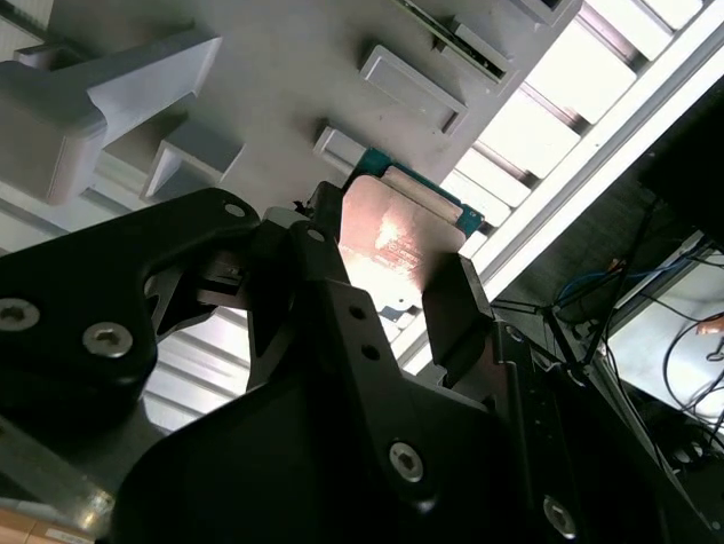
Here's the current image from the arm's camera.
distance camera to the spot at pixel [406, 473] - 63mm
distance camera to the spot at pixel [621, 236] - 1247mm
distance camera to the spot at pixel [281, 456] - 65mm
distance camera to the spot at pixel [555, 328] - 1186mm
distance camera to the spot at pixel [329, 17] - 220mm
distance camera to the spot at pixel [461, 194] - 279mm
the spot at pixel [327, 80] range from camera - 236mm
